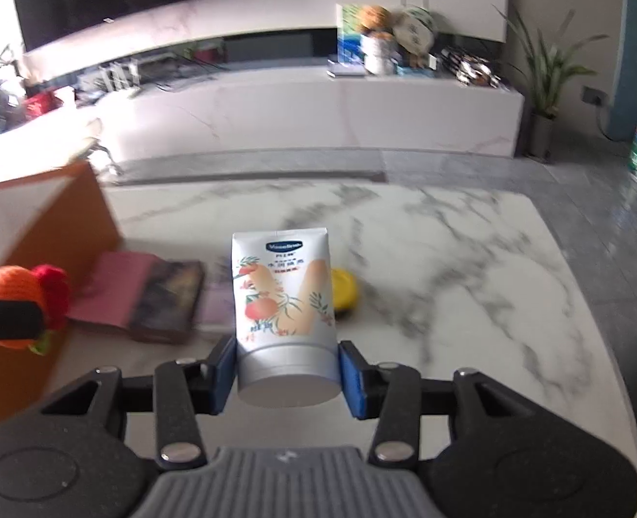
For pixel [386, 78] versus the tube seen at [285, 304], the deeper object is pixel [386, 78].
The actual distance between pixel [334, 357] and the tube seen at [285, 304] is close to 2.6 cm.
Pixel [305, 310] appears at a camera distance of 13.0 cm.
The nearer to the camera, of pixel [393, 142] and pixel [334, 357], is pixel [334, 357].
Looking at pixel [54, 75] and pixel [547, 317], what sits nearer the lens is pixel [547, 317].
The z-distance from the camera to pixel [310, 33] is 143.2 cm.
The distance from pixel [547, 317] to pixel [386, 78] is 127.6 cm.
